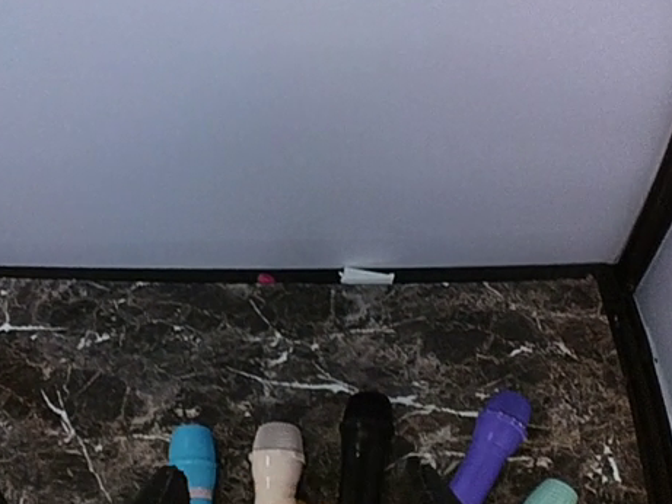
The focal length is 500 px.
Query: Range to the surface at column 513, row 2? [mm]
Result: 358 mm
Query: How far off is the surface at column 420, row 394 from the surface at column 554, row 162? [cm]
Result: 27 cm
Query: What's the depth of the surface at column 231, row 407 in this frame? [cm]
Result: 48 cm
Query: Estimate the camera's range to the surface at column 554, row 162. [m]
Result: 0.47 m
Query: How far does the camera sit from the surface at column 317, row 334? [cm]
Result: 53 cm
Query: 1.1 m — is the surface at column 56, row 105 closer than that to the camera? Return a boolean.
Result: true
